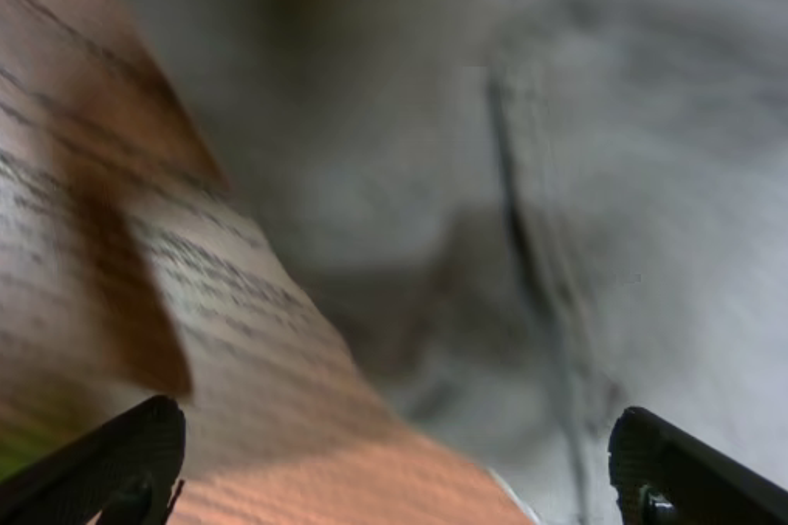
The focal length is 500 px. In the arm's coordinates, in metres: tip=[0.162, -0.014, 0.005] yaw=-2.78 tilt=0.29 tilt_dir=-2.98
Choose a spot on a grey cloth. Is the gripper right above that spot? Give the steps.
Grey cloth: pixel (672, 90)
Spot straight below the gripper: (373, 362)
Offset right in the picture ≈ 0.062 m
Offset up in the picture ≈ 0.056 m
Picture right, in the arm's axes = (cos(yaw), sin(yaw)) = (cos(-2.78), sin(-2.78)) = (-0.935, -0.354)
Picture up, in the arm's axes = (-sin(yaw), cos(yaw)) = (0.354, -0.935)
Move = offset right × picture right + offset up × picture up = 0.062 × (-0.935, -0.354) + 0.056 × (0.354, -0.935) = (-0.038, -0.074) m
New position = tip + move = (0.162, -0.014) + (-0.038, -0.074) = (0.124, -0.088) m
Distance to move = √((-0.038)² + (-0.074)²) = 0.083 m
Lined up (within 0.02 m)? 0.083 ≥ 0.02, so no
